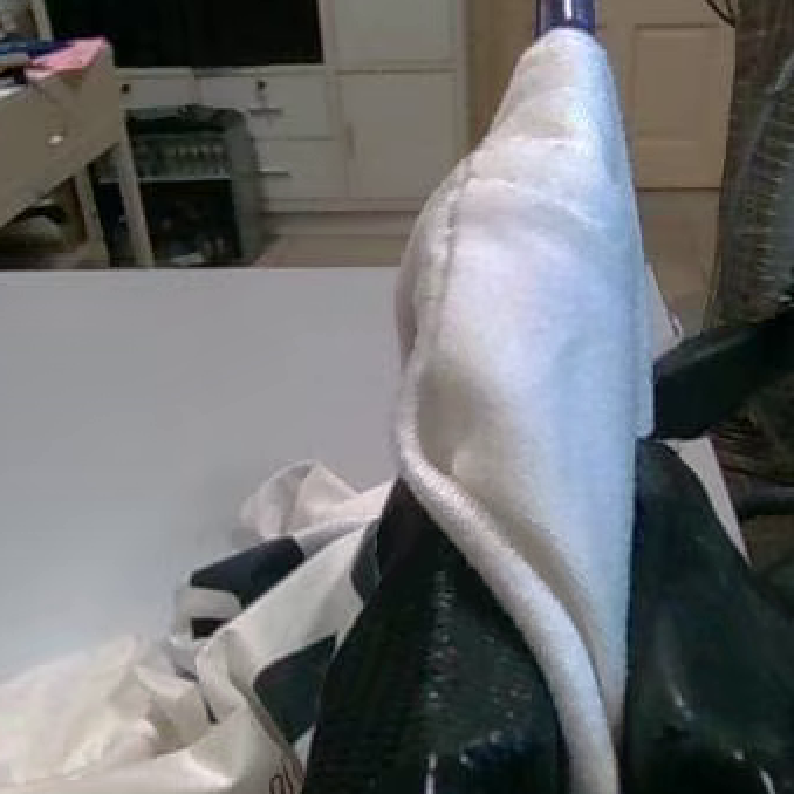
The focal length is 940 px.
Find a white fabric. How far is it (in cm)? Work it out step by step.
Location: (521, 413)
Edges: (415, 495), (631, 495)
Size in the image = 631 - 415 = 216 px
Physical size ≈ 1.6 cm
Distance from the camera = focal length · physical size / size in the image = 940 · 1.6 / 216 = 7.0 cm
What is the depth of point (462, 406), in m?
0.07
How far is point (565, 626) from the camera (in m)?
0.06
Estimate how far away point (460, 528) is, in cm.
6.4
